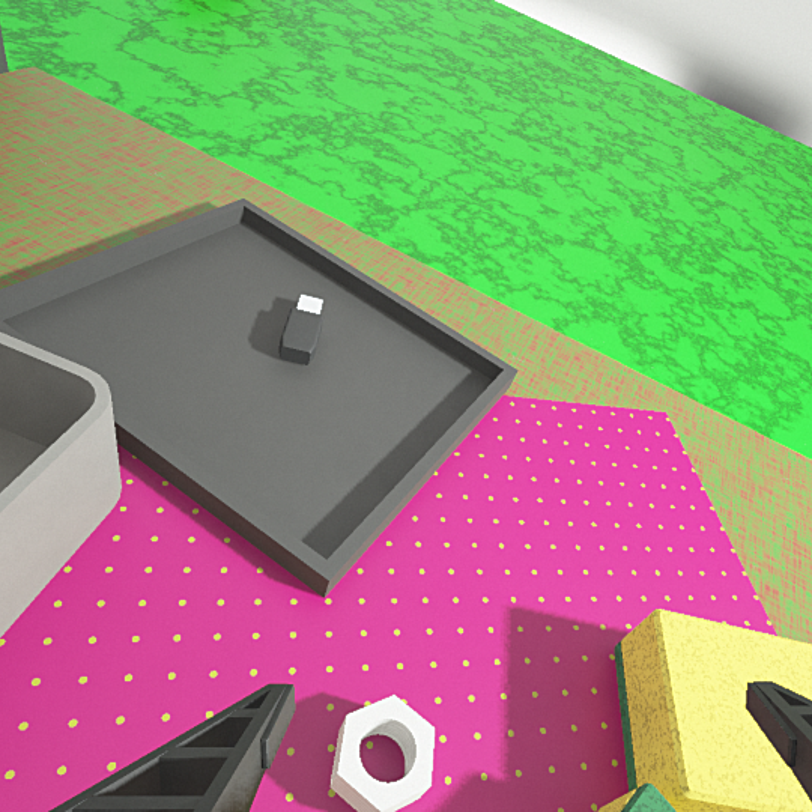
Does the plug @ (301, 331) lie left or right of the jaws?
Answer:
Left.
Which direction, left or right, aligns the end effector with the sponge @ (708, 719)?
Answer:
Right.
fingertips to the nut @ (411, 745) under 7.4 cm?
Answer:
Nope.
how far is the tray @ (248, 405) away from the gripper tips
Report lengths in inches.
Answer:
9.3 in.
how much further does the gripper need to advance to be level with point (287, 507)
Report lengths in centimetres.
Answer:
16.2 cm.
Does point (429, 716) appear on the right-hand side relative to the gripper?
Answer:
Nope.
